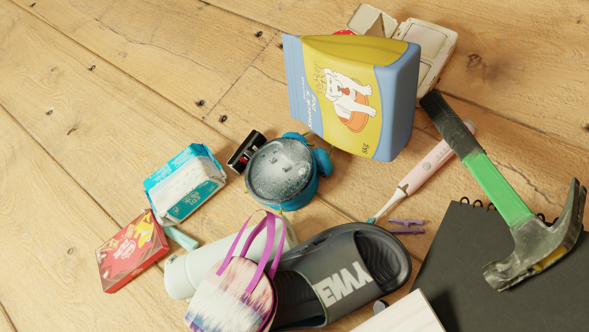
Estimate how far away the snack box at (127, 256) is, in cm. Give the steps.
Opposite edges: (100, 277), (161, 227)
Actual span parallel to the image plane ≈ 13.7 cm
Span in pixels = √((161 - 100)² + (277 - 227)²) = 79 px
Focal length ≈ 420 px
Depth = focal length × actual span / span in pixels = 420 × 13.7 / 79 = 72.8 cm
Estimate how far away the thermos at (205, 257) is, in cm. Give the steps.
Opposite edges: (164, 286), (290, 223)
Actual span parallel to the image plane ≈ 21.2 cm
Span in pixels = √((290 - 164)² + (286 - 223)²) = 141 px
Depth = focal length × actual span / span in pixels = 420 × 21.2 / 141 = 63.1 cm
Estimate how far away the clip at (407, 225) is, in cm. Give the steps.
Opposite edges: (388, 221), (424, 221)
Actual span parallel to the image plane ≈ 5.1 cm
Span in pixels = 424 - 388 = 36 px
Depth = focal length × actual span / span in pixels = 420 × 5.1 / 36 = 59.5 cm
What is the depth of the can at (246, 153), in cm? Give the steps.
Opposite edges: (261, 133), (232, 170)
Actual span parallel to the image plane ≈ 8.3 cm
Span in pixels = √((261 - 232)² + (170 - 133)²) = 47 px
Depth = focal length × actual span / span in pixels = 420 × 8.3 / 47 = 74.2 cm
